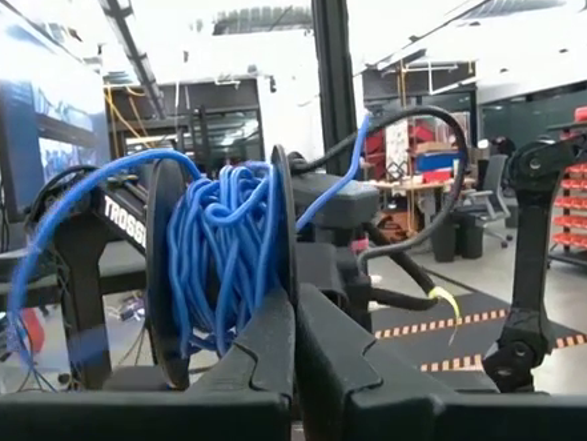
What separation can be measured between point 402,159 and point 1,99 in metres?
4.729

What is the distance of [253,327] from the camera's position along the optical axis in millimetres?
78

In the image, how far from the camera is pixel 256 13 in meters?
4.310

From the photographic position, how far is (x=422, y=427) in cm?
4.2

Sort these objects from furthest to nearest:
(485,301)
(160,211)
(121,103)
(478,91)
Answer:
(478,91), (121,103), (485,301), (160,211)

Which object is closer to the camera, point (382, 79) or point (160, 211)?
point (160, 211)

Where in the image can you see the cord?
[226,256]

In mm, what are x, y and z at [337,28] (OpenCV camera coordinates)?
(52, -235, 542)

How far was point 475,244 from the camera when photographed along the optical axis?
13.845 feet

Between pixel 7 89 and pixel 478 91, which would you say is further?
pixel 478 91

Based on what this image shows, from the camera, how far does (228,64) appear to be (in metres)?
4.841

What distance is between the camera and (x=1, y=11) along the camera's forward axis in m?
0.758

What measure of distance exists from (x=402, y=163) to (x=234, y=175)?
515.4cm

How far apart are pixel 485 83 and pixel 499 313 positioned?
11.215ft

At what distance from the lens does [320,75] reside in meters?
0.551

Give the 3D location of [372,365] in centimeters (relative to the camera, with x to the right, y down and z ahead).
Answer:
(1.2, 2.2, 6.5)

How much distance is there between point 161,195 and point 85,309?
43.3 cm

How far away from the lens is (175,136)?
4838mm
